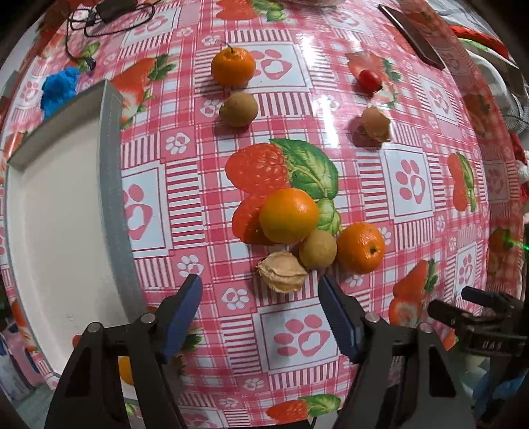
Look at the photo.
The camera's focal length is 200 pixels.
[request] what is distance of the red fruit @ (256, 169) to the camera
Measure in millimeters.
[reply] About 142 mm.
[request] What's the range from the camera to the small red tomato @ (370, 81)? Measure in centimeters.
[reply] About 13.3 cm.
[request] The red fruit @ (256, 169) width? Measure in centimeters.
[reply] About 4.2 cm.
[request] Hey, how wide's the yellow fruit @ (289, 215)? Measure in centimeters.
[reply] About 3.6 cm.
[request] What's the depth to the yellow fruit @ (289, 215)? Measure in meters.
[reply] About 0.116 m.
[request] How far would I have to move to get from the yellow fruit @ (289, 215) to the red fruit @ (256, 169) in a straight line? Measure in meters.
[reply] About 0.048 m.
